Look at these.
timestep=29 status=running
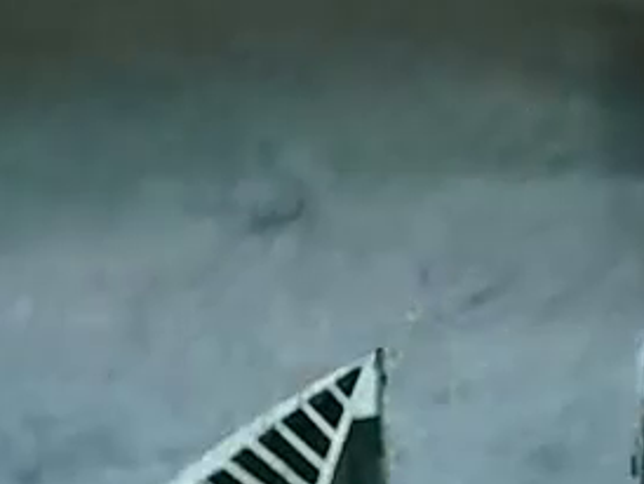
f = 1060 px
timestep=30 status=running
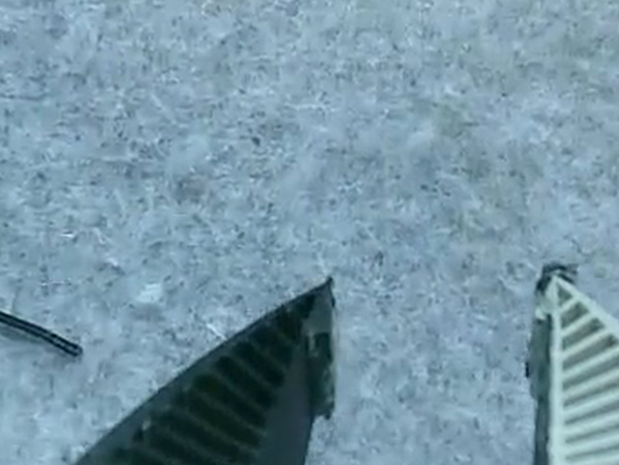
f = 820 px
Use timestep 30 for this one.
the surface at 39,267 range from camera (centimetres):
17.3
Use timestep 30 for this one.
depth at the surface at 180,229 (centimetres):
16.8
